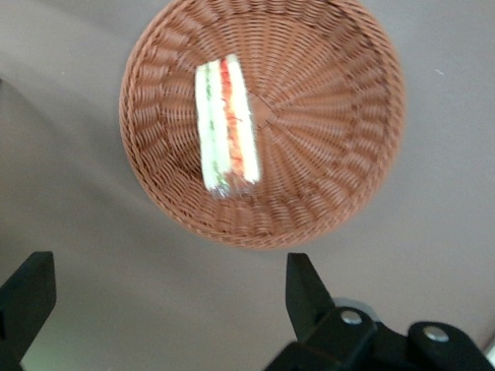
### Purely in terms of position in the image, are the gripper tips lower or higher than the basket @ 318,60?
lower

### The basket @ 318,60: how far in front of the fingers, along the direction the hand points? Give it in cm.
about 28.7 cm

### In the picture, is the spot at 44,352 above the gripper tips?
no

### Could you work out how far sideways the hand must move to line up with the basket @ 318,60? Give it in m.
0.141 m to the right

